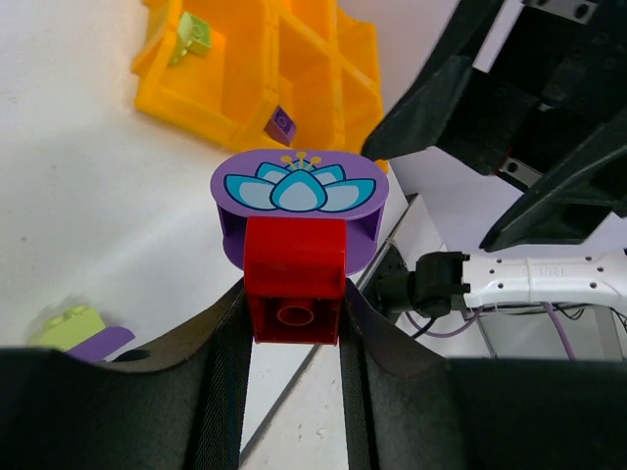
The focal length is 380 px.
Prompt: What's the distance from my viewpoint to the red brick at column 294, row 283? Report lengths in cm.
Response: 11.8 cm

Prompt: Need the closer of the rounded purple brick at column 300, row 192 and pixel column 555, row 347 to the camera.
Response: The rounded purple brick at column 300, row 192

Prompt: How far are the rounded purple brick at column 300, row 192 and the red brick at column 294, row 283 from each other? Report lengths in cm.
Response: 3.0 cm

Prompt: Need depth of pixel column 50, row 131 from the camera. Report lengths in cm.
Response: 31.4 cm

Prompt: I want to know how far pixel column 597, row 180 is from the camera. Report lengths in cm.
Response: 16.6 cm

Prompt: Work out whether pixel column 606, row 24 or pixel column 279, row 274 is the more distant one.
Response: Pixel column 606, row 24

